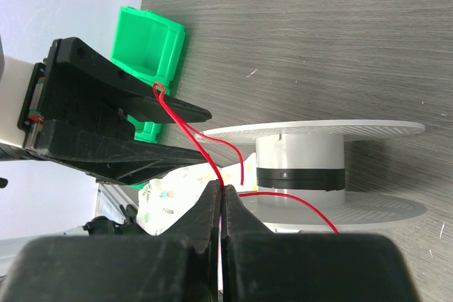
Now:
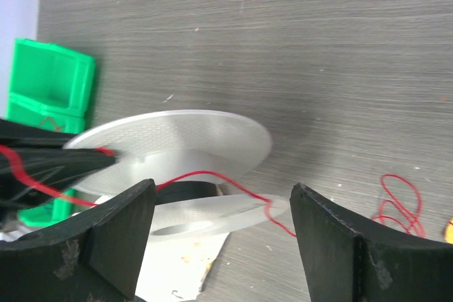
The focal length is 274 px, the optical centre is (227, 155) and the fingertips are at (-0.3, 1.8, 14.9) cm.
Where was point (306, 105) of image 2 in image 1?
[427, 94]
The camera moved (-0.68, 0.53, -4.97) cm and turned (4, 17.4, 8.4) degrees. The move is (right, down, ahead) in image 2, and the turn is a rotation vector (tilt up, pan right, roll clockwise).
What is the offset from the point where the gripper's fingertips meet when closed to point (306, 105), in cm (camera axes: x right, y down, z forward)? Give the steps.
In image 1: (427, 94)
Lens distortion: small
Corrected for the turn = (427, 94) rotated by (-4, -17.4, -8.4) degrees = (311, 103)
Disparity in x = 311 − 306 = 5 px, too small to triangulate
Estimated depth ≈ 37.1 cm
Right of the camera = (x − centre x) × depth / focal length = (306 − 227) × 37.1 / 274 = 10.7 cm
Down from the camera = (y − centre y) × depth / focal length = (105 − 155) × 37.1 / 274 = -6.8 cm
From the fingertips = (right, down, depth) − fingertips = (10.7, -6.8, 37.1) − (-0.3, 1.8, 14.9) = (11.0, -8.6, 22.2) cm
Between the fingers? no
